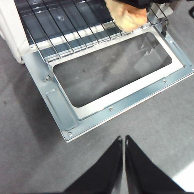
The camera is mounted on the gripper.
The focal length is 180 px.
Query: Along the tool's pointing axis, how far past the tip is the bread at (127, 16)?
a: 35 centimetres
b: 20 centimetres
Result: b
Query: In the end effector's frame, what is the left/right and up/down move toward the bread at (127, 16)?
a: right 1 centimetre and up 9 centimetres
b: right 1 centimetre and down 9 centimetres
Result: a
